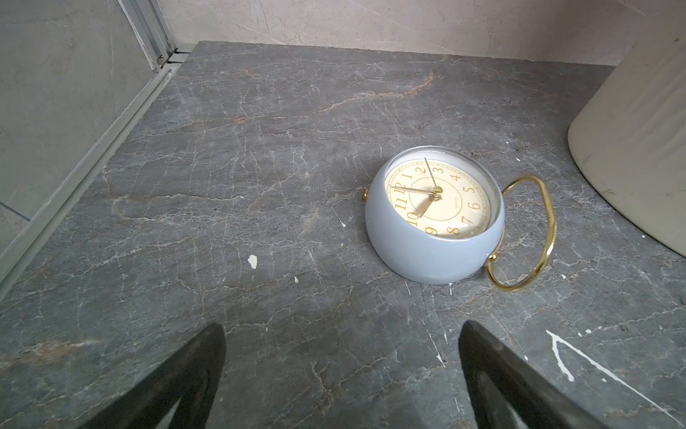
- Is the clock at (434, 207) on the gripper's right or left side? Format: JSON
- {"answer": "right"}
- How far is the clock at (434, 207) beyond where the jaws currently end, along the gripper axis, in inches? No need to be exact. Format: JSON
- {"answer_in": 3}
